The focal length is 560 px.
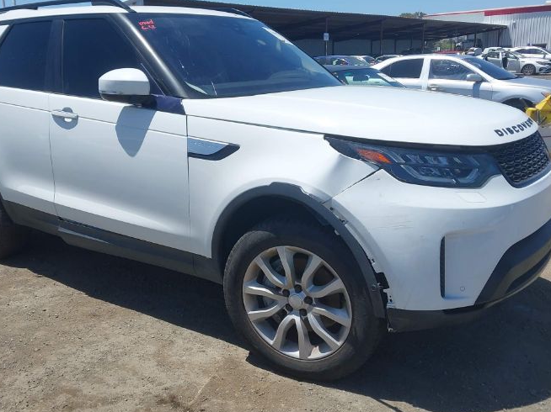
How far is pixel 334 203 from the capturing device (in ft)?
8.74

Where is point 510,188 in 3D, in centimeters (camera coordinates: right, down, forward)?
(112, -8, 275)

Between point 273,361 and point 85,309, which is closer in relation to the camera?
point 273,361

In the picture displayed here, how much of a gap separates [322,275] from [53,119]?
7.15 ft

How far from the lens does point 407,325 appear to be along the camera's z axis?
8.77 ft

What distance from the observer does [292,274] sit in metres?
2.90

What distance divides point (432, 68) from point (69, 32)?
955 centimetres

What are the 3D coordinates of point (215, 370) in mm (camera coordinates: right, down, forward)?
(-337, 918, 3163)

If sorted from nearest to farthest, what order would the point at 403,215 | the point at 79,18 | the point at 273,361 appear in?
the point at 403,215 < the point at 273,361 < the point at 79,18

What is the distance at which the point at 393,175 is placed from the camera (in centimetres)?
260

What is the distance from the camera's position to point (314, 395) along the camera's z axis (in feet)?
9.58

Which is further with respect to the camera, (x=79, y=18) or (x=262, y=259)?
(x=79, y=18)

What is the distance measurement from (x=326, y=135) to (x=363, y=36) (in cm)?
4996

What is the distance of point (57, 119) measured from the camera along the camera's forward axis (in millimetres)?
3752

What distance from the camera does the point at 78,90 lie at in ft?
12.2

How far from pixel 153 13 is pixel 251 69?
2.48ft

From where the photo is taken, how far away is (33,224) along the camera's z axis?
4195mm

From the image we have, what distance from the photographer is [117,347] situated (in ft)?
11.2

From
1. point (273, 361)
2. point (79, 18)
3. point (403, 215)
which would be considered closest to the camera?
point (403, 215)

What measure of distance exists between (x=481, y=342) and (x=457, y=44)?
6824 centimetres

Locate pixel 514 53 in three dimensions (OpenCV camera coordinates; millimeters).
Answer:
(16601, -10656, 39803)

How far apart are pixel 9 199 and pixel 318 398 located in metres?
2.83

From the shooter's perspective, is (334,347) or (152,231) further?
(152,231)
